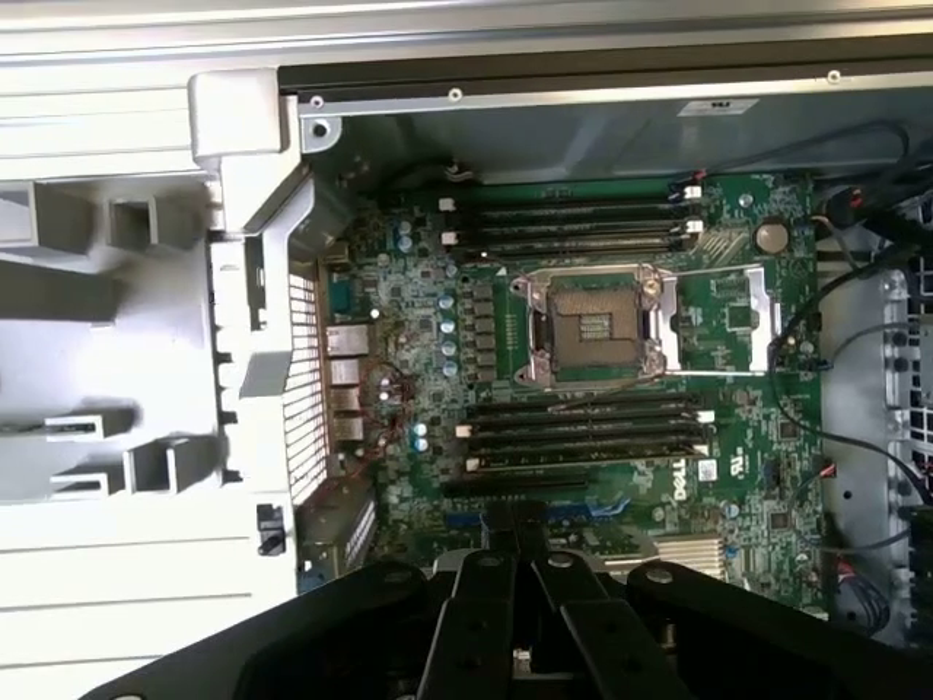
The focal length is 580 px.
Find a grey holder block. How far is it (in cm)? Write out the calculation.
Location: (44, 219)
Edges: (46, 185), (46, 255)
Apparent size = 255 - 185 = 70 px
Physical size ≈ 4.1 cm
Depth = focal length × physical size / apparent size = 580 × 4.1 / 70 = 34.0 cm
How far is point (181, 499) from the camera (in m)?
0.38
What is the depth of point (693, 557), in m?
0.36
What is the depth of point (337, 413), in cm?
34.5
